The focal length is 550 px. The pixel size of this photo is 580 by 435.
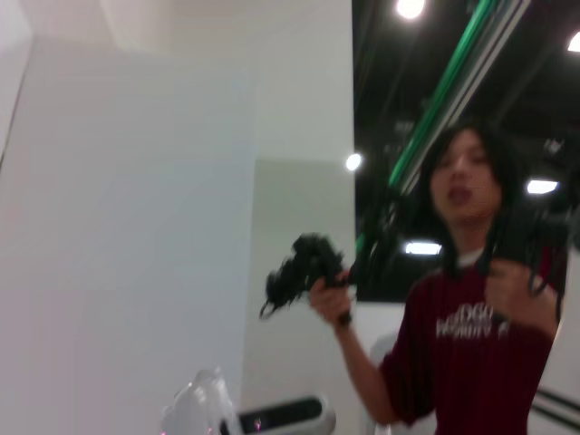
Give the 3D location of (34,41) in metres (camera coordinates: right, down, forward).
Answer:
(-0.428, -0.308, 0.958)

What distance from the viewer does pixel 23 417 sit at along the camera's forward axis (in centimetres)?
71.6

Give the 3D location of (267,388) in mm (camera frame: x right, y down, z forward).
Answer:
(-52, 540, 1778)

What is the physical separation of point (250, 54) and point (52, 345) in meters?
1.748

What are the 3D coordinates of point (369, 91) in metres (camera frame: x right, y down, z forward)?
(0.760, -1.144, 4.929)

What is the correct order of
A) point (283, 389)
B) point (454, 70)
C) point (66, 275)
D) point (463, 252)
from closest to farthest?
point (66, 275) → point (463, 252) → point (283, 389) → point (454, 70)

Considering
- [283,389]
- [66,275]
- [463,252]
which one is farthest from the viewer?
[283,389]

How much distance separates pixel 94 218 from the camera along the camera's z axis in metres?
0.842

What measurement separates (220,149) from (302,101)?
1.346 m

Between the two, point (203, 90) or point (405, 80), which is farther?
point (405, 80)

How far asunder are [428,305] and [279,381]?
80.5 cm

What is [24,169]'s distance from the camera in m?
0.854

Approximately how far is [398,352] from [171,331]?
58.2 centimetres

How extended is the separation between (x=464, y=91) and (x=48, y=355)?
369.3 cm

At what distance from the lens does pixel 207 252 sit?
0.852m

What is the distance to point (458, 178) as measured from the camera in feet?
3.658

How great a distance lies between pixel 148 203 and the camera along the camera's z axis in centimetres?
86.8

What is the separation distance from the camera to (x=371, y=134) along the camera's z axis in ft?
18.204

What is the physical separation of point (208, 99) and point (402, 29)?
355.1 cm

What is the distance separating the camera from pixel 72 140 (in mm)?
889

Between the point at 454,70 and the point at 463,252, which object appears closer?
the point at 463,252

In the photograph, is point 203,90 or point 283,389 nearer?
point 203,90

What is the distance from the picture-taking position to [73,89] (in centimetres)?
93.0
